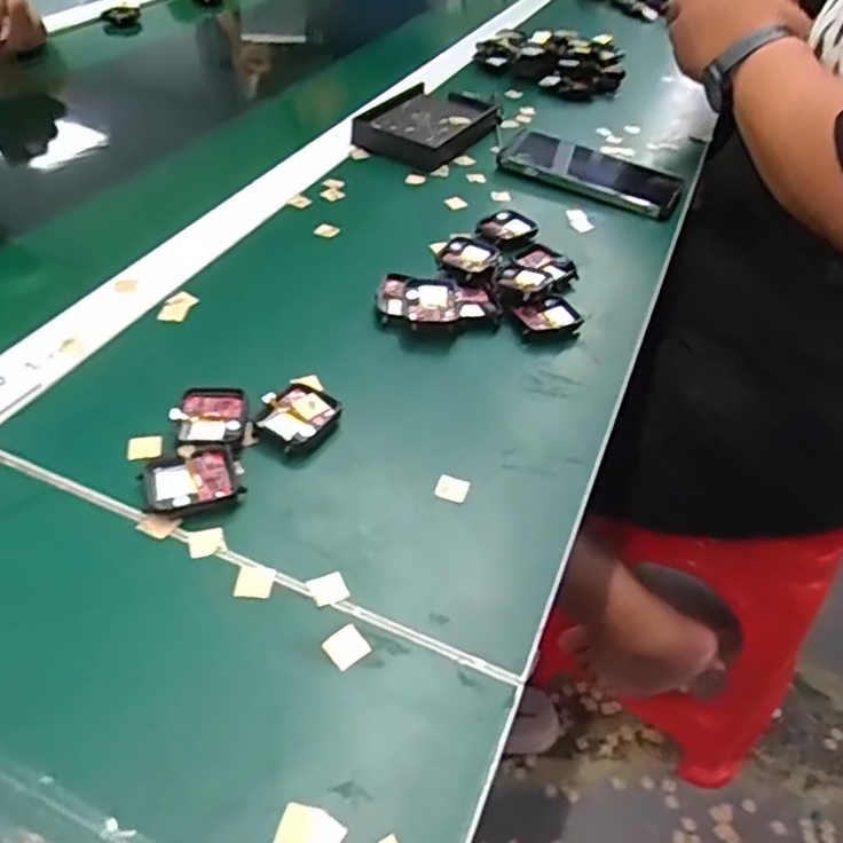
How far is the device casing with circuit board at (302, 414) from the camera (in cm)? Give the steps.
Edge pixels: (264, 396), (325, 438)
True span ≈ 4.1 cm
Span in pixels = √((325 - 264)² + (438 - 396)²) = 74 px
Focal length ≈ 730 px
Depth = focal length × true span / span in pixels = 730 × 4.1 / 74 = 40.4 cm
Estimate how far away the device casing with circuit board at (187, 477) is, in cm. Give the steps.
Edge pixels: (143, 495), (236, 472)
True span ≈ 4.8 cm
Span in pixels = √((236 - 143)² + (495 - 472)²) = 96 px
Depth = focal length × true span / span in pixels = 730 × 4.8 / 96 = 36.5 cm
